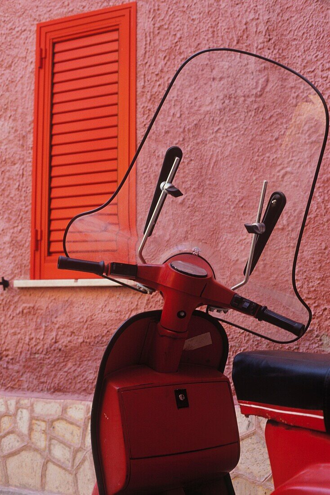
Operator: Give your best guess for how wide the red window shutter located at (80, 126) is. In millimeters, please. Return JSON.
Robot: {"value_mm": 448}
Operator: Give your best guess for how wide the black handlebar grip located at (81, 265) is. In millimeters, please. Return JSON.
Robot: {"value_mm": 28}
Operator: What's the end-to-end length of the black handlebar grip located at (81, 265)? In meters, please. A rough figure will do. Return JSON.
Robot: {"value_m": 0.11}
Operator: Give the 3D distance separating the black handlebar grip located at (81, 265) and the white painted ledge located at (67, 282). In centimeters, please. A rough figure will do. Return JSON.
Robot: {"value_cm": 133}
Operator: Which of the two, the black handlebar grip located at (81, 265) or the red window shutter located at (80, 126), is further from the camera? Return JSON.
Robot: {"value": "red window shutter"}
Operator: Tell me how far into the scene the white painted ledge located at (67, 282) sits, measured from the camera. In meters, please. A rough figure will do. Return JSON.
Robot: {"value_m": 2.97}
